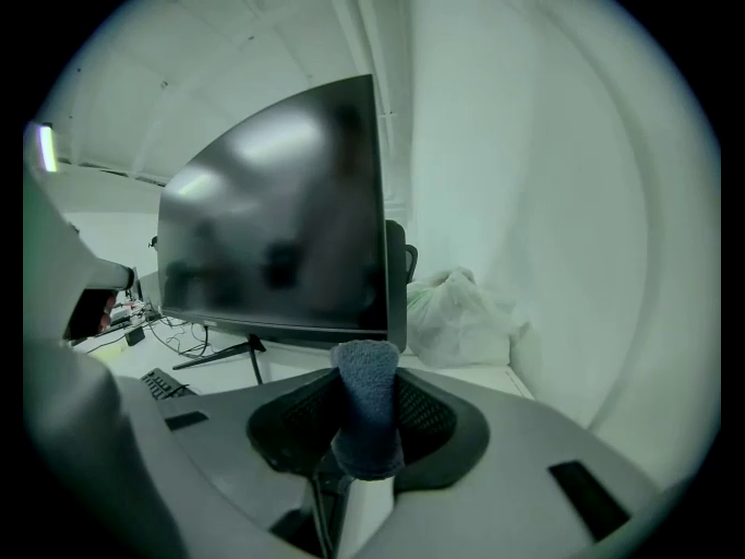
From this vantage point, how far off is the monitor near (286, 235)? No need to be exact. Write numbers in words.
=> seventeen centimetres
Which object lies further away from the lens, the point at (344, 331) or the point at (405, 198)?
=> the point at (405, 198)
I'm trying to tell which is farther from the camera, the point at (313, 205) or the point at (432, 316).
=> the point at (432, 316)
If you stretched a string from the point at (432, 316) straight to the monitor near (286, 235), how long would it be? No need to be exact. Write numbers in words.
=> twenty-nine centimetres
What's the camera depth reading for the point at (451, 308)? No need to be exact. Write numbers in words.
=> thirty centimetres
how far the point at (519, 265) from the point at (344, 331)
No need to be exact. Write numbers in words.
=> thirty-three centimetres
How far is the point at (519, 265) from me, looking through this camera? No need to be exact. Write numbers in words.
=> twenty-five centimetres
